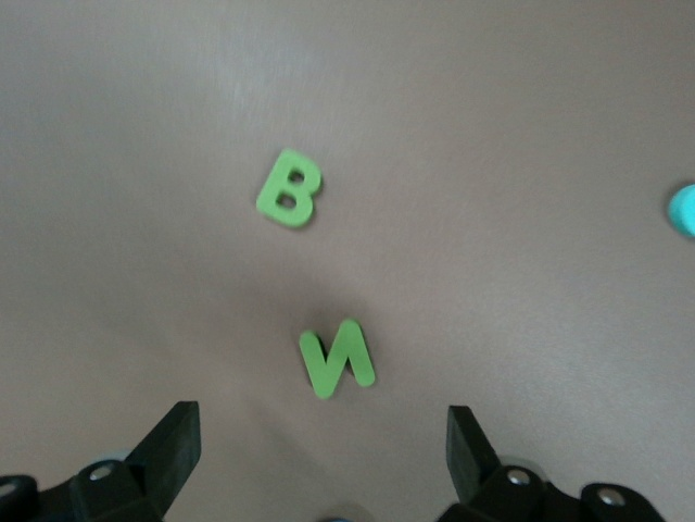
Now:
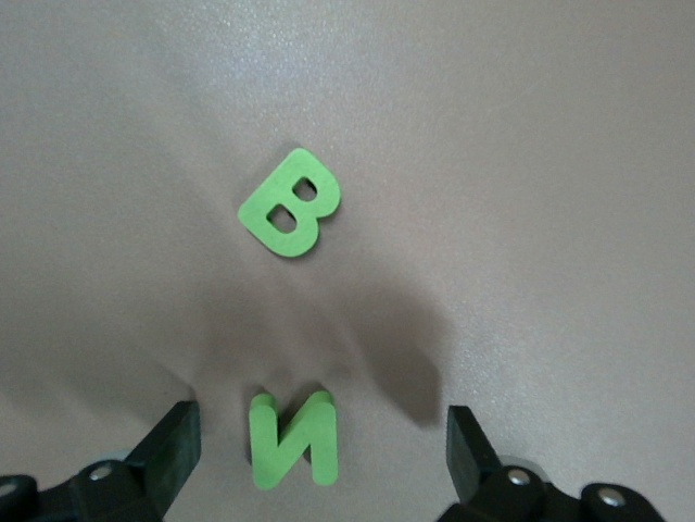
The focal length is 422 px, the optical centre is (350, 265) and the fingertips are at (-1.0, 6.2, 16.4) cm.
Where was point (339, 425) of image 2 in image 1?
[368, 340]
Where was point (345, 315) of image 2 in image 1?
[349, 261]
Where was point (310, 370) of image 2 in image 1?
[335, 305]
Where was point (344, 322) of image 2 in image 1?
[350, 266]
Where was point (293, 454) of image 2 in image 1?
[338, 366]
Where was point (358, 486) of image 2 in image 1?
[394, 384]
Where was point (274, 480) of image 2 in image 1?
[329, 390]
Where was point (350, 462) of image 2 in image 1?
[383, 367]
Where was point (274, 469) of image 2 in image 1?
[327, 381]
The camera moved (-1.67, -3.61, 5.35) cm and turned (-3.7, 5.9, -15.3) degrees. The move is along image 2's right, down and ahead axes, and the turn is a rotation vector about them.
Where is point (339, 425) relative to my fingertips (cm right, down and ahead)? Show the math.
In image 1: (368, 340)
Lens distortion: small
Corrected for the turn = (368, 340) rotated by (3.7, -5.9, 15.3) degrees = (308, 309)
Disparity in y = 309 - 425 = -116 px
Pixels from centre = 309 - 265 = 44 px
Depth = (focal length · move down - pixels from centre · move ahead) / disparity = (422 · (-3.61) - 44 · 5.35) / (-116) = (-1523.42 - 235.4) / (-116) = -1758.82 / (-116) = 15.2 cm
Right of the camera = (x - centre x) · depth / focal length = (339 - 350) · 15.2 / 422 = -0.4 cm
Down from the camera = (y - centre y) · depth / focal length = (425 - 265) · 15.2 / 422 = 5.8 cm
From the fingertips = (right, down, depth) - fingertips = (-0.4, 5.8, 15.2) - (-1.0, 6.2, 16.4) = (0.6, -0.4, -1.2) cm
Is that point where the fingertips would close? yes
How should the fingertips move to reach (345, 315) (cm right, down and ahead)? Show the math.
In image 1: (349, 261)
Lens distortion: small
Corrected for the turn = (349, 261) rotated by (3.7, -5.9, 15.3) degrees = (311, 228)
Disparity in y = 228 - 315 = -87 px
Pixels from centre = 228 - 265 = -37 px
Depth = (focal length · move down - pixels from centre · move ahead) / disparity = (422 · (-3.61) - (-37) · 5.35) / (-87) = (-1523.42 - (-197.95)) / (-87) = -1325.47 / (-87) = 15.2 cm
Right of the camera = (x - centre x) · depth / focal length = (345 - 350) · 15.2 / 422 = -0.2 cm
Down from the camera = (y - centre y) · depth / focal length = (315 - 265) · 15.2 / 422 = 1.8 cm
From the fingertips = (right, down, depth) - fingertips = (-0.2, 1.8, 15.2) - (-1.0, 6.2, 16.4) = (0.8, -4.4, -1.2) cm
Is that point where the fingertips would close? no
